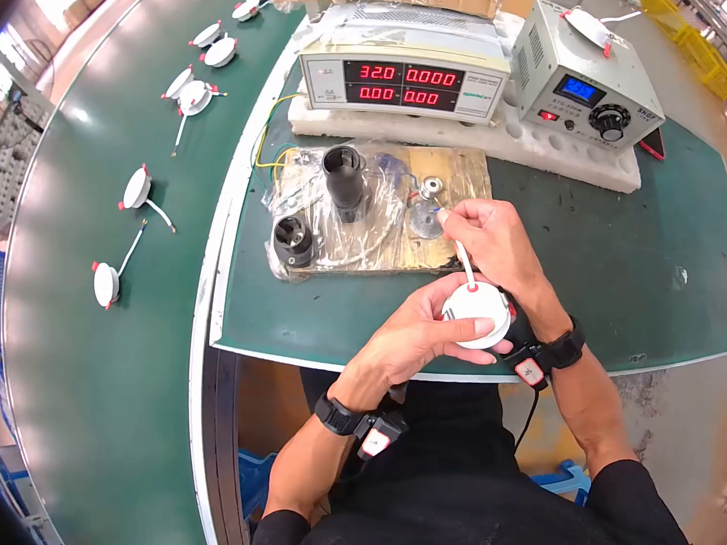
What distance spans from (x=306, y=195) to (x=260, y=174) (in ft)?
0.34

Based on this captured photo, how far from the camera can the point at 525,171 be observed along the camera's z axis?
1.209 feet

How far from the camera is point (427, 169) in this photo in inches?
14.22

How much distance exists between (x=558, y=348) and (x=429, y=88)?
30.6cm

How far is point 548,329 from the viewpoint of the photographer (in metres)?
0.27

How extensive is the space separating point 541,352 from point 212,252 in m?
0.44

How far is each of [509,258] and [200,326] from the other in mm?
399

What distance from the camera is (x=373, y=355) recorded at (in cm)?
28.1

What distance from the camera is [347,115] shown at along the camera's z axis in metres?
0.35

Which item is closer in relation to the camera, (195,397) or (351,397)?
(351,397)

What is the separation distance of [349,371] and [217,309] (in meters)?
0.20

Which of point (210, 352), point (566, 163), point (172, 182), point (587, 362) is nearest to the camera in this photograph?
point (587, 362)

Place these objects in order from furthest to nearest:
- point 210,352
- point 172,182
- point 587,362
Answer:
point 172,182, point 210,352, point 587,362

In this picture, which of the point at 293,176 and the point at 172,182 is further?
the point at 172,182

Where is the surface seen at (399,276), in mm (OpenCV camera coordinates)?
(43, 4, 357)

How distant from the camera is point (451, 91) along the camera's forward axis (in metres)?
0.27

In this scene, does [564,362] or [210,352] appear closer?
[564,362]

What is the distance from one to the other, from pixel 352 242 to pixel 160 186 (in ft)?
1.30

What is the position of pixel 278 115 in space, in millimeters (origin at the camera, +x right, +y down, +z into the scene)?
(-138, -239, 410)

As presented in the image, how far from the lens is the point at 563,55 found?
0.22m

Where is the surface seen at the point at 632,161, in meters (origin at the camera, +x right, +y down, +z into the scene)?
(0.426, -0.179, 0.316)

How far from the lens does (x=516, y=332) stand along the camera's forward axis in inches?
12.81

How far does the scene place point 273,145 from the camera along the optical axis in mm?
402
